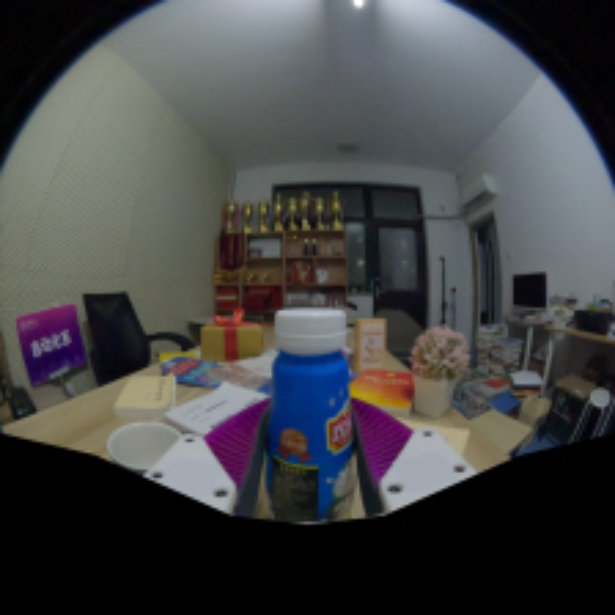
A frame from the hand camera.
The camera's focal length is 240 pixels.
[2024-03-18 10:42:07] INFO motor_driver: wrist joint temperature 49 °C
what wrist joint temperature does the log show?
49 °C

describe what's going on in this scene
a gripper with purple ridged fingers is positioned around a container at a cluttered table in an office-like room. books, papers, a gift box and a potted plant with pink flowers are spread over the tabletop. behind it there's a shelf topped with gold trophies, a dark-framed door and a desk with a monitor off to the right.

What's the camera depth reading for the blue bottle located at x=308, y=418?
0.10 m

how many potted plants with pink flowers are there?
just one

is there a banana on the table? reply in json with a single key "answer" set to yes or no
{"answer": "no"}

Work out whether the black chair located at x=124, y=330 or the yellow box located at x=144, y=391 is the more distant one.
The black chair

